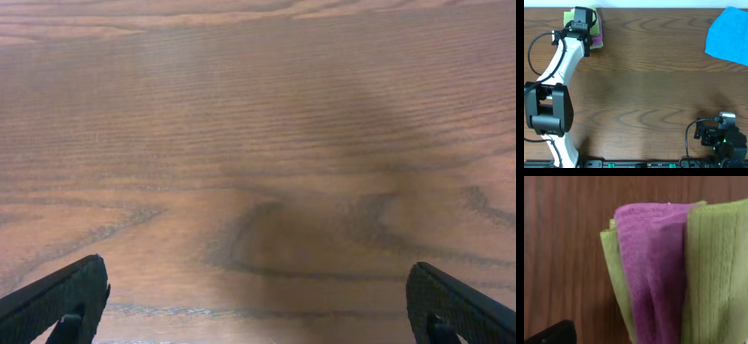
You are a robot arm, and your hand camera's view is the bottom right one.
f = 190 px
To center on the green cloth at [728, 274], the arm must translate right.
To be in line with the purple cloth at [654, 274], the fingertips should slide 5 mm to the left.
The forward offset of the green cloth at [728, 274] from the gripper's fingertips along the tool axis is 62 mm.
